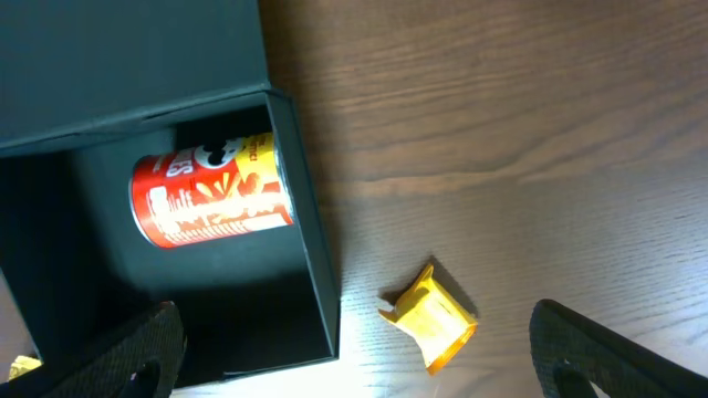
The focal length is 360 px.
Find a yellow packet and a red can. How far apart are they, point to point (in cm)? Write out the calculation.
Yellow packet: pixel (428, 315), depth ≈ 29.3 cm
Red can: pixel (210, 195), depth ≈ 22.6 cm
Difference across the image ≈ 18.1 cm
Depth difference = 29.3 - 22.6 = 6.7 cm
Straight-line distance = √(difference across the image² + depth difference²) = √(18.1² + 6.7²) = 19.3 cm
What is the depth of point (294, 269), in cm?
31.0
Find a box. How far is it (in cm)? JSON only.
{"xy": [136, 82], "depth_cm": 21.1}
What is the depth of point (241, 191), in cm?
22.5
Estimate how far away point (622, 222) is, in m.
0.308
